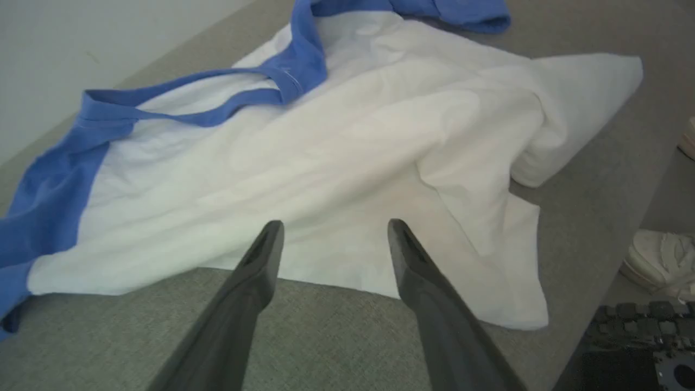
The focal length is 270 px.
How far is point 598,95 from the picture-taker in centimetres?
15.9

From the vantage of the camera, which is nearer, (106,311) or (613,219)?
(106,311)

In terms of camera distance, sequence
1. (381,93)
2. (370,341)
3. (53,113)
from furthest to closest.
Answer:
(53,113) > (381,93) > (370,341)

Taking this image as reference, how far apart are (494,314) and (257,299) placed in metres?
0.14

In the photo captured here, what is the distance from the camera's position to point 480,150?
0.543ft

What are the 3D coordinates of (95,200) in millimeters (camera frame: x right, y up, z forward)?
(-195, -8, 203)

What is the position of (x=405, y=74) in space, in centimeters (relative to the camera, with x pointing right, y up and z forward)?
(4.5, 8.8, 20.3)

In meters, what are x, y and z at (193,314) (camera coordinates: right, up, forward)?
(-0.091, -0.074, 0.159)

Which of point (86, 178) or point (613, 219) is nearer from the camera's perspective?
point (613, 219)

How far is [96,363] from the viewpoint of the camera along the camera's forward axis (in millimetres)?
148

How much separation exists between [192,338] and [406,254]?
60mm

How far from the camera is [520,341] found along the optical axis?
0.15m

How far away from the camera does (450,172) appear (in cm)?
17.1

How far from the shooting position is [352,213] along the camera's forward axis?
0.593 feet

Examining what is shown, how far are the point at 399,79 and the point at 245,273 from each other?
0.583ft

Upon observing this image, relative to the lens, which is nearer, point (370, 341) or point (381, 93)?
point (370, 341)

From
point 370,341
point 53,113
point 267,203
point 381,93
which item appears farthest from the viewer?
point 53,113

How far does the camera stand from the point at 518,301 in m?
0.15

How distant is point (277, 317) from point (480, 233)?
0.13 m

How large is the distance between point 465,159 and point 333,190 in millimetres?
85

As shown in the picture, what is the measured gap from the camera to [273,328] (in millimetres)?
156

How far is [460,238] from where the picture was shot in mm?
172

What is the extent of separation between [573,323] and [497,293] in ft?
0.17
